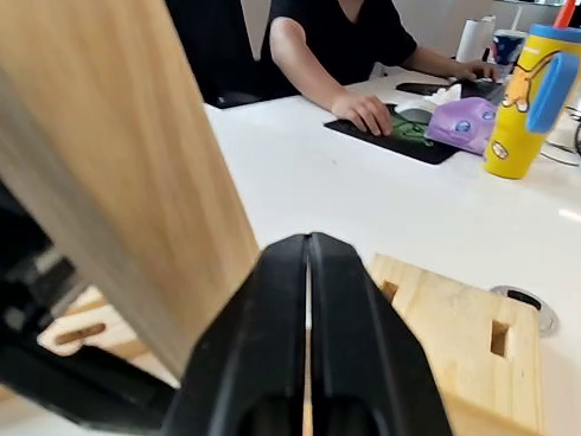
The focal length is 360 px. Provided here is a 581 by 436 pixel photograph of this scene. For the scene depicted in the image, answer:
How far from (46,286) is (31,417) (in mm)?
153

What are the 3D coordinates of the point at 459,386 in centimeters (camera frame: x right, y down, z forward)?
(10.2, 10.2, 21.1)

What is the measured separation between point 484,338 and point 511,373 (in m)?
0.03

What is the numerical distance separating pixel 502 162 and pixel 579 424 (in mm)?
416

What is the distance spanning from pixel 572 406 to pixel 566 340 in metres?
0.07

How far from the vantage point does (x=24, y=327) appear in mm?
107

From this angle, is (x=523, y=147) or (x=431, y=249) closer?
(x=431, y=249)

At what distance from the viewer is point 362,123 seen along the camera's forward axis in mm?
681

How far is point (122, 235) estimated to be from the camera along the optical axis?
0.237ft

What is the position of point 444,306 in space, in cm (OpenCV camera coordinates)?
(11.5, 6.6, 26.5)

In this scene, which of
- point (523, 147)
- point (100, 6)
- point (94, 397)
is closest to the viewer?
point (100, 6)

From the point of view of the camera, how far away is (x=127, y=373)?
11.2cm

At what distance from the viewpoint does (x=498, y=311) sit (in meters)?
0.27

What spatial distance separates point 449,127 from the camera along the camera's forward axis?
0.64 metres

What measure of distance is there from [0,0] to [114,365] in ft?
0.32

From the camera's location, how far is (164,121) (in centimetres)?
8.8

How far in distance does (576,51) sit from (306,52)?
0.51m

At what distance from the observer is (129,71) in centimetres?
7.9

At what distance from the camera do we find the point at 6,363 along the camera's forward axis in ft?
0.33

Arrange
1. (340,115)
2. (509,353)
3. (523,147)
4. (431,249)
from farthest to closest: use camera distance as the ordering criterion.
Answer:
(340,115), (523,147), (431,249), (509,353)

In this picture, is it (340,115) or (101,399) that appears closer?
(101,399)

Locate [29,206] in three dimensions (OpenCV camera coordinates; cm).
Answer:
(-4.9, -0.2, 6.9)

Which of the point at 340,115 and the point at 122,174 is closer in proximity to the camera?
the point at 122,174
